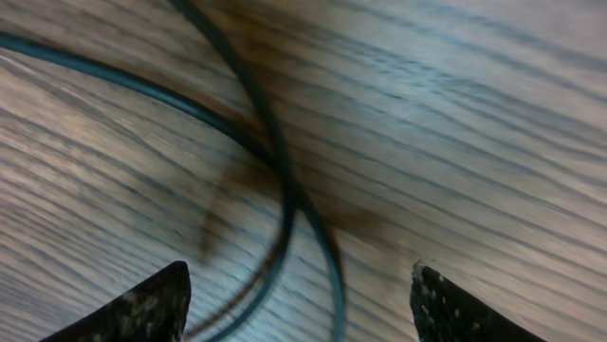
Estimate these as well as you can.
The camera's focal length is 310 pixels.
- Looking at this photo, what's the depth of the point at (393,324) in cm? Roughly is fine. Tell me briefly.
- Around 12cm.
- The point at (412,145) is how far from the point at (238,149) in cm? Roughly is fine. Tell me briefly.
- About 6cm apart.
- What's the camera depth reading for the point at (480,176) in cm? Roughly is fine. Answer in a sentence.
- The point at (480,176) sits about 10cm away.
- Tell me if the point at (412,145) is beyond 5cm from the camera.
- yes
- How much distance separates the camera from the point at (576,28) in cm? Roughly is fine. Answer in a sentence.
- I'd say 9cm.
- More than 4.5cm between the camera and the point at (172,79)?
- yes
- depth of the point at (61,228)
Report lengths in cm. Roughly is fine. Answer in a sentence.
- I'd say 10cm.
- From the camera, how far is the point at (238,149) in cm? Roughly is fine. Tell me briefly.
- Around 10cm.
